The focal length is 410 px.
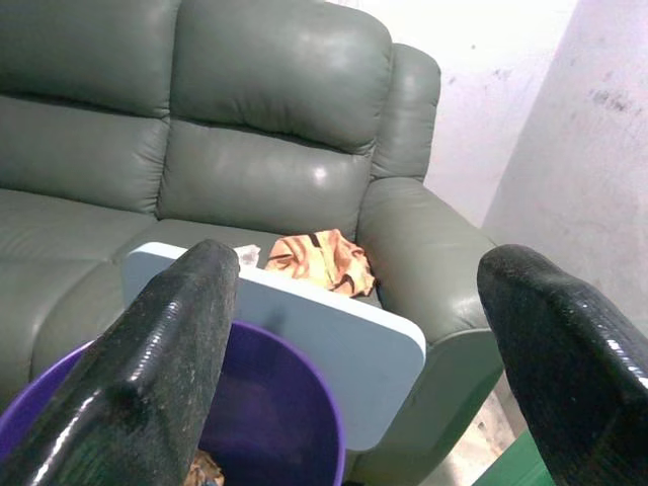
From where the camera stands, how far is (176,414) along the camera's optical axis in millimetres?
64

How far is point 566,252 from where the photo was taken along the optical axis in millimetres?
1020

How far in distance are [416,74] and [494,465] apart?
0.904 metres

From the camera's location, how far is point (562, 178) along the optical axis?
108.0cm

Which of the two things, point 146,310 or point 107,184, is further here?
point 107,184

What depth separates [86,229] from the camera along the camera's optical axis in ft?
2.829

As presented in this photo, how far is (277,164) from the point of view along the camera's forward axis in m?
0.997

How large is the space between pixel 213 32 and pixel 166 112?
0.221 meters

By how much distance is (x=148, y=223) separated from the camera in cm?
95.7

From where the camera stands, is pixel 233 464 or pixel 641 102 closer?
pixel 233 464

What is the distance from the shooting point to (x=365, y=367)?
1.529 ft

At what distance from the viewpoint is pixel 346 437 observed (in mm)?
506

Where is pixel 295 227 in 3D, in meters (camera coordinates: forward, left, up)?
(1.008, 0.070, 0.027)

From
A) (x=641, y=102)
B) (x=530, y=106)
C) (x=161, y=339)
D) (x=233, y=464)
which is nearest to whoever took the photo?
(x=161, y=339)

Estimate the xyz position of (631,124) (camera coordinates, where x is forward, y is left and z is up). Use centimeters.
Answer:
(90.9, -68.7, 25.5)

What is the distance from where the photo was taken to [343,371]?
47.4cm

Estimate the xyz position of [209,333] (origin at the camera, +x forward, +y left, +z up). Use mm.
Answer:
(76, 21, -18)

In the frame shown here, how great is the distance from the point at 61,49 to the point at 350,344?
0.952 m

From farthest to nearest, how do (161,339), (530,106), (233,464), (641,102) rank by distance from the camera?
(530,106)
(641,102)
(233,464)
(161,339)

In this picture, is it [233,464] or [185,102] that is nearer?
[233,464]

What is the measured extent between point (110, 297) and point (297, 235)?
1.469ft

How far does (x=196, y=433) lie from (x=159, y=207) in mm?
1006

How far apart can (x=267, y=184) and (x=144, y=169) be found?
0.989ft
